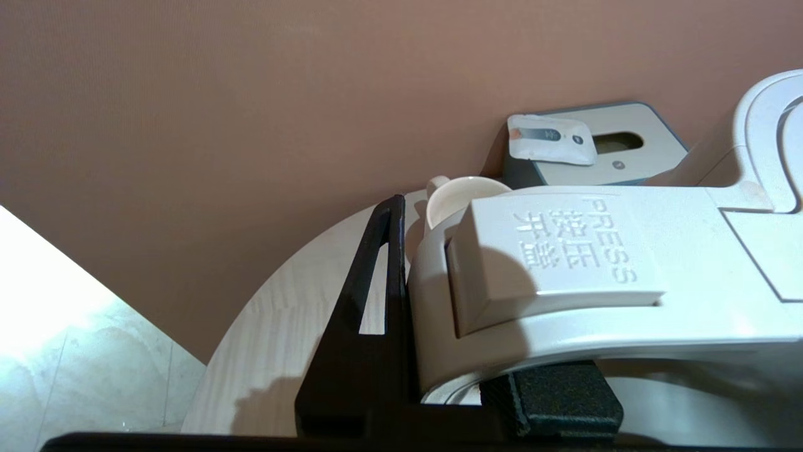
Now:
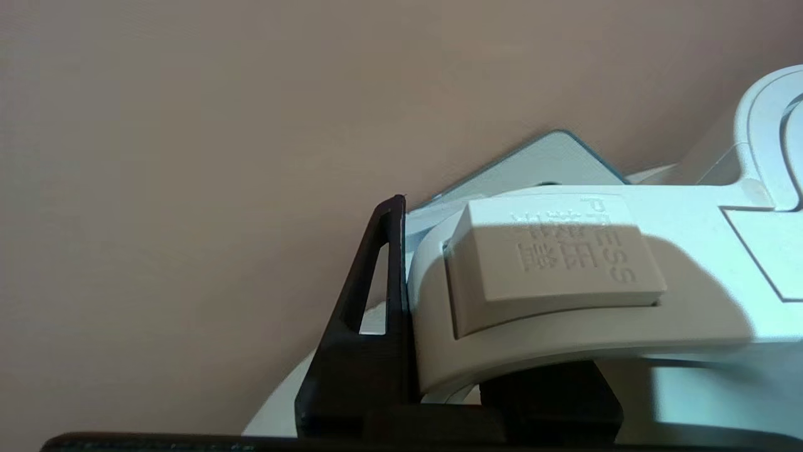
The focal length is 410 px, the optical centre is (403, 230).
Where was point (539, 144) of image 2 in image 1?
[619, 106]
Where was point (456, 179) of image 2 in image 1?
[548, 108]
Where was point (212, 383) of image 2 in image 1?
[277, 199]
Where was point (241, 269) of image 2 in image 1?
[379, 100]
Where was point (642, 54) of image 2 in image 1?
[702, 77]
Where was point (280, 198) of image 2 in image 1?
[450, 53]
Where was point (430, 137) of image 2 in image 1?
[560, 63]
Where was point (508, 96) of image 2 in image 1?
[619, 60]
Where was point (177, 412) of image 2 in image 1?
[232, 213]
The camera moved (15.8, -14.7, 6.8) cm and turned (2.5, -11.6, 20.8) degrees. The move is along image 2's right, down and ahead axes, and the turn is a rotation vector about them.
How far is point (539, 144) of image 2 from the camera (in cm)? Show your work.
Match in image 1: (619, 106)
Lens distortion: small
With the camera's turn undone = (619, 106) rotated by (-2.5, 11.6, -20.8) degrees = (667, 19)
Shift in x = 667 - 539 = 128 px
Pixels from centre = 667 - 403 = 264 px
Depth = (focal length × move right - pixels from centre × move ahead) / shift = (410 × 15.8 - 264 × 6.8) / 128 = (6478 - 1795.2) / 128 = 4682.8 / 128 = 36.6 cm
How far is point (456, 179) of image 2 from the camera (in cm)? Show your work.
Match in image 1: (548, 108)
Lens distortion: small
With the camera's turn undone = (548, 108) rotated by (-2.5, 11.6, -20.8) degrees = (589, 56)
Shift in x = 589 - 456 = 133 px
Pixels from centre = 589 - 403 = 186 px
Depth = (focal length × move right - pixels from centre × move ahead) / shift = (410 × 15.8 - 186 × 6.8) / 133 = (6478 - 1264.8) / 133 = 5213.2 / 133 = 39.2 cm
